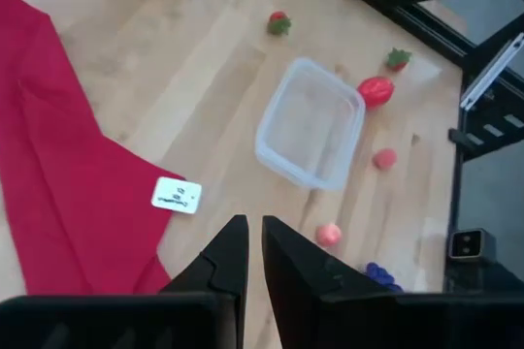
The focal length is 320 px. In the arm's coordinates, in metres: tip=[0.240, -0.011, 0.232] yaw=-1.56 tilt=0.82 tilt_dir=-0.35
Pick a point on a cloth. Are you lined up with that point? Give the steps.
Cloth: pixel (86, 222)
Spot straight below the gripper: (156, 284)
Error right in the image ≈ -0.074 m
Error up in the image ≈ 0.055 m
Image right, in the arm's axes = (cos(yaw), sin(yaw)) = (cos(-1.56), sin(-1.56)) = (0.011, -1.000)
Image up, in the arm's axes = (-sin(yaw), cos(yaw)) = (1.000, 0.011)
Move = error right × image right + error up × image up = -0.074 × (0.011, -1.000) + 0.055 × (1.000, 0.011) = (0.054, 0.075) m
Target = tip + move = (0.240, -0.011) + (0.054, 0.075) = (0.294, 0.064) m
Length of the move = √(0.054² + 0.075²) = 0.092 m
Lined up (within 0.02 m)? 0.092 ≥ 0.02, so no
